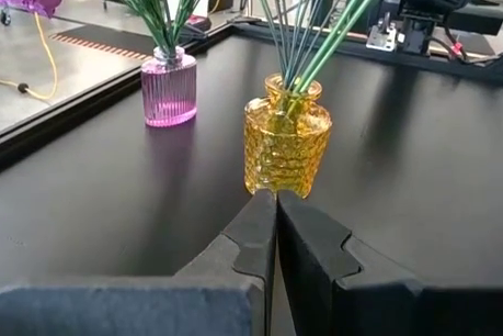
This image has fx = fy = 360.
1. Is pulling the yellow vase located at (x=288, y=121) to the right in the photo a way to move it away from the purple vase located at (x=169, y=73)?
Yes.
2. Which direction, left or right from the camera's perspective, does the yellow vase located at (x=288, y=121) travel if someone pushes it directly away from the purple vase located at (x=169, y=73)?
Right.
